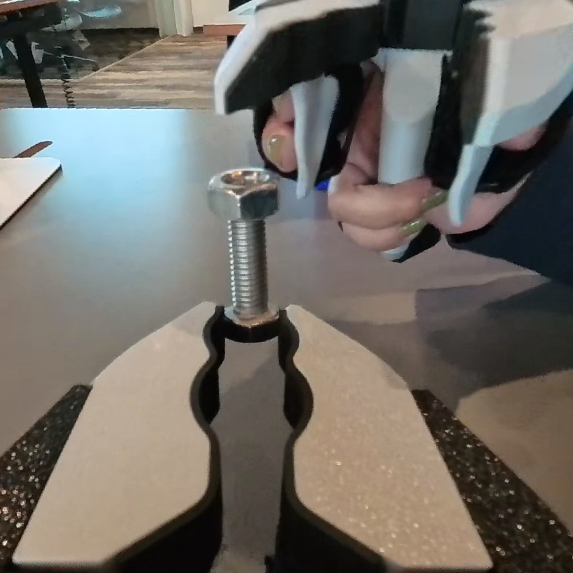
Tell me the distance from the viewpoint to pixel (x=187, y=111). Pixel (x=187, y=111) sits 27.0 in from the camera.
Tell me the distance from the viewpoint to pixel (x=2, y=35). Pixel (x=2, y=35) sits 89.6 in from the camera.
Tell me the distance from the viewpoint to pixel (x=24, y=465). Pixel (x=24, y=465) sits 2.8 in from the camera.
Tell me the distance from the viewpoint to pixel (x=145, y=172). Pixel (x=145, y=172) sits 19.2 in from the camera.
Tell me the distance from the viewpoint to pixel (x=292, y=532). Pixel (x=292, y=532) sits 2.7 in from the camera.
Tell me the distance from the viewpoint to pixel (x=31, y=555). Pixel (x=31, y=555) sits 2.2 in from the camera.
